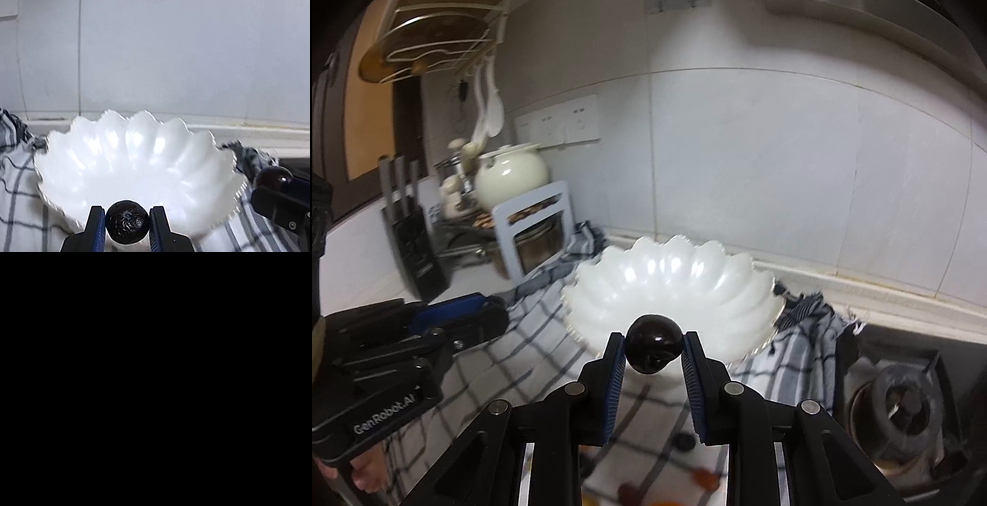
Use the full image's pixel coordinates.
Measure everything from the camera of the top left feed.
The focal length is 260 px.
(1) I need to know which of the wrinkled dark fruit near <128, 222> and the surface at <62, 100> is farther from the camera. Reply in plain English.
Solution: Farther: the surface at <62, 100>
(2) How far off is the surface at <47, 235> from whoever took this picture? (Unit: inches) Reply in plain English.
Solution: Roughly 11.2 inches from the viewpoint.
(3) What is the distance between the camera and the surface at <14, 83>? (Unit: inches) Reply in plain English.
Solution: The surface at <14, 83> sits about 16.7 inches away.
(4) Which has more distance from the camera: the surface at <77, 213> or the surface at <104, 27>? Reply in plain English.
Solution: the surface at <104, 27>
